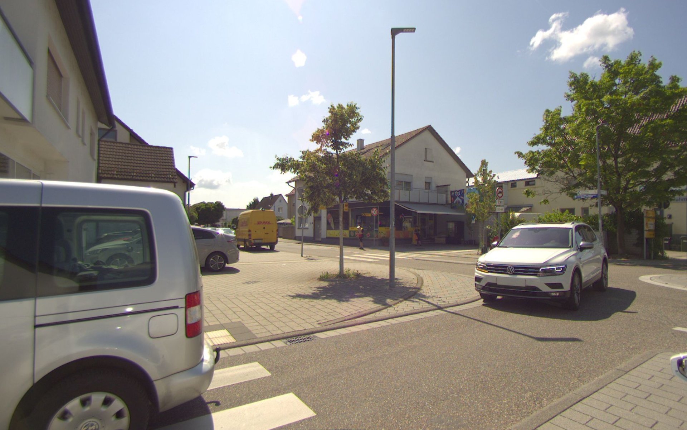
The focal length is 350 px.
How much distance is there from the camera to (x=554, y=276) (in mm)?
6482

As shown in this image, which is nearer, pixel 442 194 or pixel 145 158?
pixel 145 158

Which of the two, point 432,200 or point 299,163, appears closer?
point 299,163

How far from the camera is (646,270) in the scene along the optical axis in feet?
38.8

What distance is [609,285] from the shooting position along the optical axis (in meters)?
9.07

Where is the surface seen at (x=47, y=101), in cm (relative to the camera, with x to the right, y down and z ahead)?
(-730, -272, 861)

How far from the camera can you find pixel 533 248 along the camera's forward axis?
7.10 metres

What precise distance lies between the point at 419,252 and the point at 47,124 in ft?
55.9

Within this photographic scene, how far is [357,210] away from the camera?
125ft

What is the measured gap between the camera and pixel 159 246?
2390 mm

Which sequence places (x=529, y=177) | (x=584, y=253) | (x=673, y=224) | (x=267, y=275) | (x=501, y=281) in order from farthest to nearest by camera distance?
1. (x=529, y=177)
2. (x=673, y=224)
3. (x=267, y=275)
4. (x=584, y=253)
5. (x=501, y=281)

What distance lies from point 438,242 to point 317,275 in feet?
67.2

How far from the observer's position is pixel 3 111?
6.86 metres

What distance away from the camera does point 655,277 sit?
32.3 ft

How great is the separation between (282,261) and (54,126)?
8.39m

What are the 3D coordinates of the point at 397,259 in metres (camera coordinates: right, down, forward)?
(2.39, 1.85, 16.28)

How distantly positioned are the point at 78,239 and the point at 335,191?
774 centimetres

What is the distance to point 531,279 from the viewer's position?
6.58m

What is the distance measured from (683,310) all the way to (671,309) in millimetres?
170

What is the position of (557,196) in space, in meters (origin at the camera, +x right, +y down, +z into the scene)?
(21.23, -2.00, 35.42)

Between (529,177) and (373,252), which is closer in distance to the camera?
(373,252)

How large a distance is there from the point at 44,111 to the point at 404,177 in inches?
1007

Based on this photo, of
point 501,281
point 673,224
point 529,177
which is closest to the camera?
point 501,281
